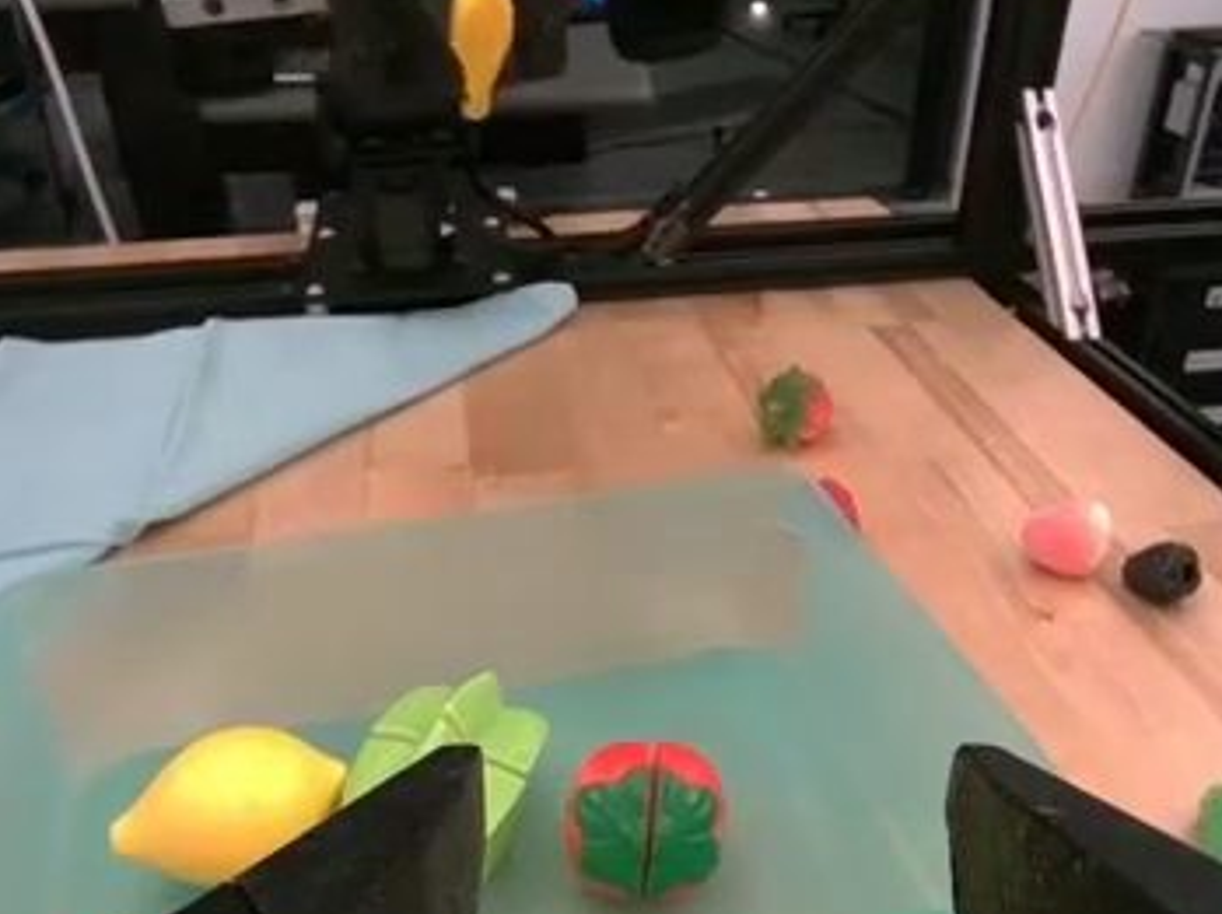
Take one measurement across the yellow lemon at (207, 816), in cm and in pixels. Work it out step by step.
Real size ≈ 5.1 cm
Edges: (144, 862), (306, 746)
Apparent size = √((306 − 144)² + (862 − 746)²) = 199 px
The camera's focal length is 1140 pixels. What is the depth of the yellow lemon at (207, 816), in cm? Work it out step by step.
Depth = focal length × real size / apparent size = 1140 × 5.1 / 199 = 29.2 cm
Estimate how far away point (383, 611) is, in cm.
36.7
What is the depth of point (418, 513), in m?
0.48
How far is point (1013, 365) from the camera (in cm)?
60.7
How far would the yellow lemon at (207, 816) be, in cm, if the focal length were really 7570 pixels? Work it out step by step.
Depth = focal length × real size / apparent size = 7570 × 5.1 / 199 = 194.0 cm
